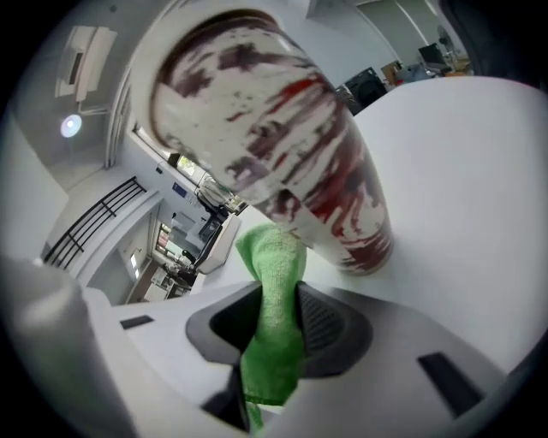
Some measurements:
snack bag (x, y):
Snack bag not visible.
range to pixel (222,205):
3.3 meters.
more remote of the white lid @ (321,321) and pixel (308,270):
White lid not found.
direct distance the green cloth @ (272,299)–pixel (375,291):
0.1 meters.
